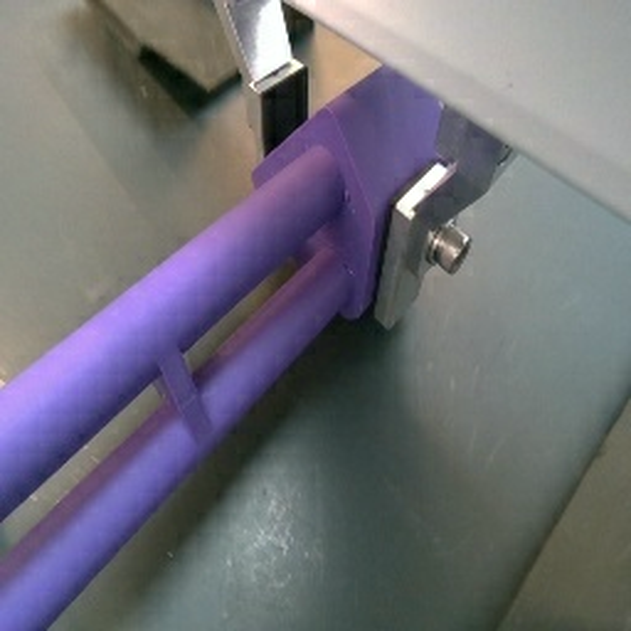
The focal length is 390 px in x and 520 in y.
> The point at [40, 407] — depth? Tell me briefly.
Roughly 7.6 centimetres.
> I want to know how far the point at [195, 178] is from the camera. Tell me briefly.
Depth: 18.4 centimetres.
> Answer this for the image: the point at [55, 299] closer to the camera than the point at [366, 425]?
no
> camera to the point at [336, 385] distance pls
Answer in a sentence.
It's roughly 14.1 centimetres from the lens.
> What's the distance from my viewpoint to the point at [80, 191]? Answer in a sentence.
It's about 18.2 centimetres away.
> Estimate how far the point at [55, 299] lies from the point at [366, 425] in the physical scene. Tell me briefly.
approx 13.1 centimetres
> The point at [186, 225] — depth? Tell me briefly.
17.2 centimetres.
